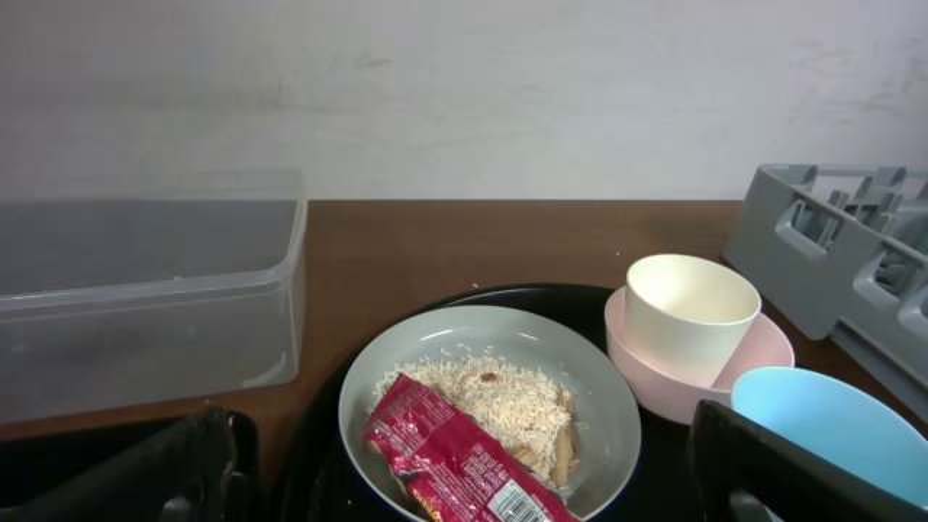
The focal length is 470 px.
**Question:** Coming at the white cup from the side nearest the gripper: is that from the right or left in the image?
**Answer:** left

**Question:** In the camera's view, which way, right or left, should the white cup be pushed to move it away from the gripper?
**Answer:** right

